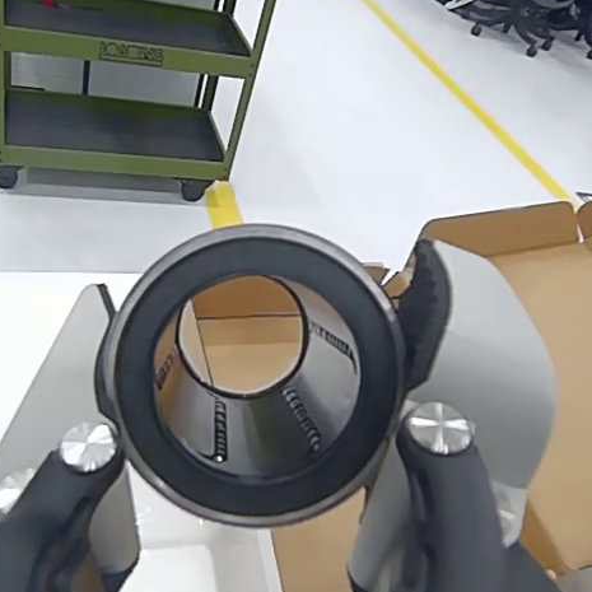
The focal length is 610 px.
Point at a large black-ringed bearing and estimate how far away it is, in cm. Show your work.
Location: (310, 266)
Edge pixels: (177, 502), (333, 245)
Apparent span = √((333 - 177)² + (502 - 245)²) = 301 px
True span ≈ 5.2 cm
Distance = focal length × true span / apparent span = 610 × 5.2 / 301 = 10.5 cm
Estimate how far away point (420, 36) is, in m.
3.170
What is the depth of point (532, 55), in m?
3.300
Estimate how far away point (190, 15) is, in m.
1.666
